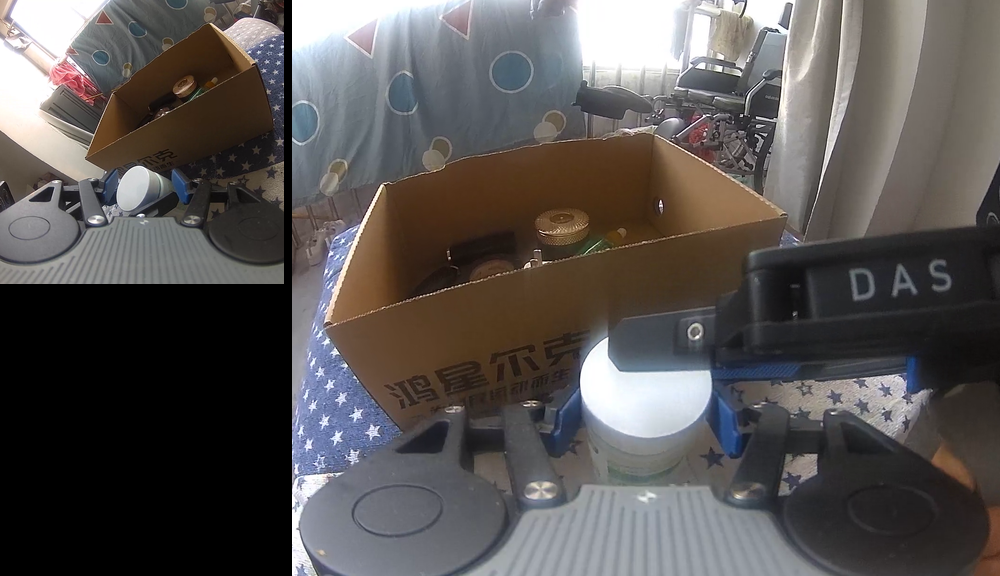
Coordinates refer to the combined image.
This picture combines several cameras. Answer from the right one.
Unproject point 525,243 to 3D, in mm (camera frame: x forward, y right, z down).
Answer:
(378, -135, -51)

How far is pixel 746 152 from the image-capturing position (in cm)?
139.1

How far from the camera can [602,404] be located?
11.4 cm

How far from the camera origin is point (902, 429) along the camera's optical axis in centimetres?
22.4

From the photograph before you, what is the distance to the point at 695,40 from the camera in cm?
174.2

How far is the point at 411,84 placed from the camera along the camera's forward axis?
45.38 inches

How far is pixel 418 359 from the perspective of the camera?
16.7 centimetres

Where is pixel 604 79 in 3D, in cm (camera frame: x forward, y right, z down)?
(170.8, -22.9, -116.2)

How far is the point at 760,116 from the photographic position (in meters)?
1.317

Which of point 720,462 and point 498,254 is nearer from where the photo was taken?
point 720,462

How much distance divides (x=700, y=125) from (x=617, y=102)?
0.356 metres

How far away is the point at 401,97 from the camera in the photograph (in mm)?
1154

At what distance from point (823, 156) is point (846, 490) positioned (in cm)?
122.2

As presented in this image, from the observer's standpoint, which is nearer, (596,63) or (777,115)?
(777,115)

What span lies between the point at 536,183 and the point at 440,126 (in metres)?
1.476

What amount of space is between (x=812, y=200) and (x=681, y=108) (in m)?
0.799

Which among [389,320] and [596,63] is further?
[596,63]
